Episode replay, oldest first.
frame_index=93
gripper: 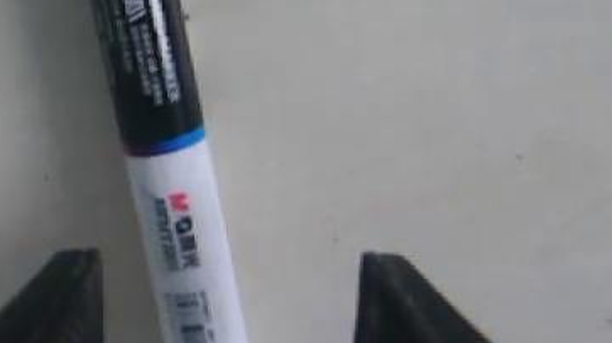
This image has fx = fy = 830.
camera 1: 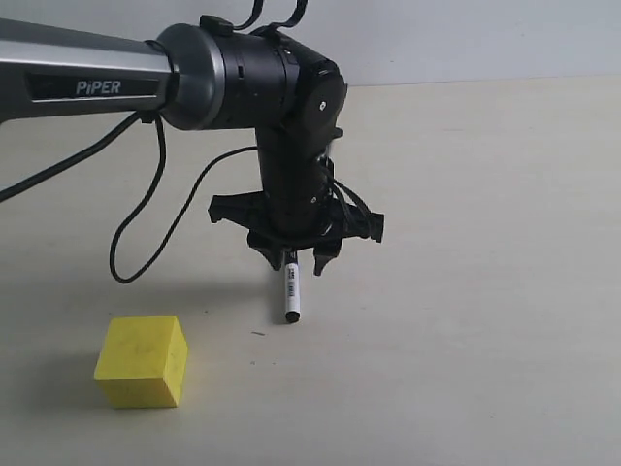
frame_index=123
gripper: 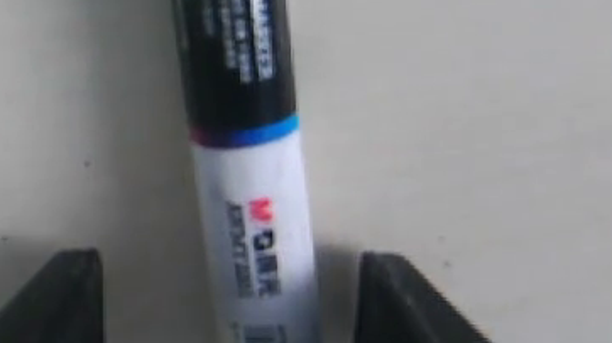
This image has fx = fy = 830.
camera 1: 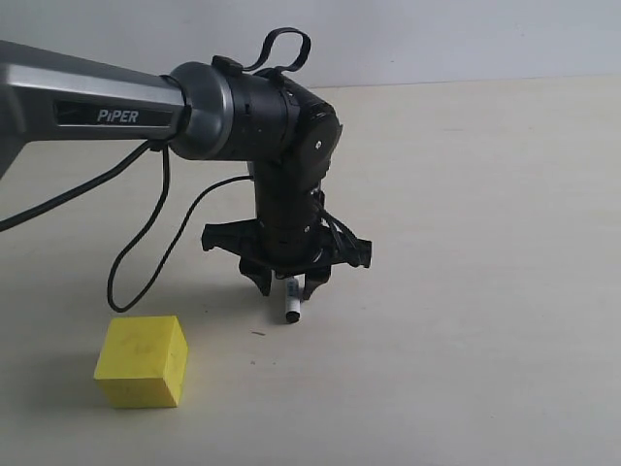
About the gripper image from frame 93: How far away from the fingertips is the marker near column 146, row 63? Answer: 4.1 centimeters
